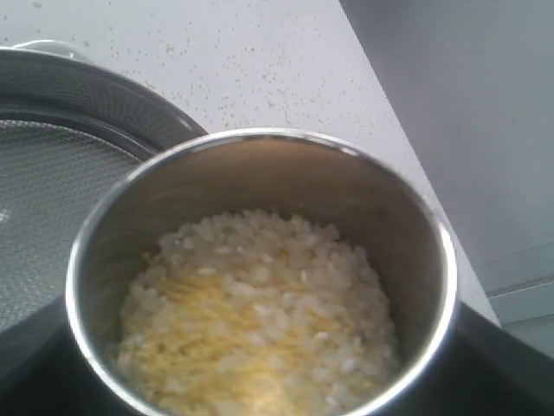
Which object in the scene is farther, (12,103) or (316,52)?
(316,52)

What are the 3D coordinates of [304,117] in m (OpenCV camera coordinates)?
(0.027, -0.071, 0.415)

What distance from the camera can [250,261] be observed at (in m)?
0.11

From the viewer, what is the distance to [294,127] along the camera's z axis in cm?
39.8

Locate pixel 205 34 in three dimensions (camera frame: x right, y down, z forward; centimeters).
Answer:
(-6.4, -14.0, 38.6)

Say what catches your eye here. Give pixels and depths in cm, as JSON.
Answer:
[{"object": "sieve", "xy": [78, 96], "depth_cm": 24.0}]

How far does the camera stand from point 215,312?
91 mm

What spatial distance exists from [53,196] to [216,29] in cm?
23.3

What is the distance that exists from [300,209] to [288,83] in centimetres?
32.7

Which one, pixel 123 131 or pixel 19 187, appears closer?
pixel 19 187

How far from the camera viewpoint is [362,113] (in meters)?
0.48

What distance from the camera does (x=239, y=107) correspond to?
0.37 meters

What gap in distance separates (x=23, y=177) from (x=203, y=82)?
16.7 cm

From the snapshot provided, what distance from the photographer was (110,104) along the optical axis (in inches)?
9.72

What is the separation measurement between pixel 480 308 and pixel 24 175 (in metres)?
0.42

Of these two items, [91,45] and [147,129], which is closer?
[147,129]

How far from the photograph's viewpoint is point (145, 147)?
27.2cm

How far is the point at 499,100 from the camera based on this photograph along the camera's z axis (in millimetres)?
645
